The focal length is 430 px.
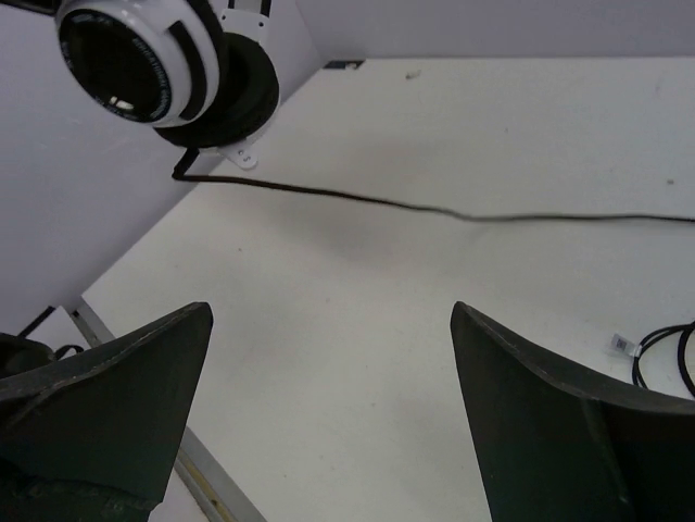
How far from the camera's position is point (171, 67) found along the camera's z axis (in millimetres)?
241

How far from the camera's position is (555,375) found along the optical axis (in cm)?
8.5

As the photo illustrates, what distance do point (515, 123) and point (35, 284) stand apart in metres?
0.792

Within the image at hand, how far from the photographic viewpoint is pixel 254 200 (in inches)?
27.68

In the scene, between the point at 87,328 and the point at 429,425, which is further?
the point at 87,328

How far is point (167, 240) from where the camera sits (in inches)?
28.80

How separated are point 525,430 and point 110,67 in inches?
10.86

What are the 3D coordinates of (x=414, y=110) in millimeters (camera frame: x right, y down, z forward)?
(107, -252, 683)

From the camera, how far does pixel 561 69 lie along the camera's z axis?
0.600 m

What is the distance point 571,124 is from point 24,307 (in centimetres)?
87.4

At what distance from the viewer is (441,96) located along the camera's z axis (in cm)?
67.7

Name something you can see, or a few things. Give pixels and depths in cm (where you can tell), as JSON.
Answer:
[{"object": "headphones", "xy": [153, 65], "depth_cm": 23.7}, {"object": "thin dark cord", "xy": [434, 210]}]

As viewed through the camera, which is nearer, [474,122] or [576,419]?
[576,419]

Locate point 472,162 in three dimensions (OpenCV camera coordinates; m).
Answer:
(0.163, -0.136, 0.552)

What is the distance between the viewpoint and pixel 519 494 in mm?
93

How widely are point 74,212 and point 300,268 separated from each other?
438mm

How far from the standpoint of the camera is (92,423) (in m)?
0.082
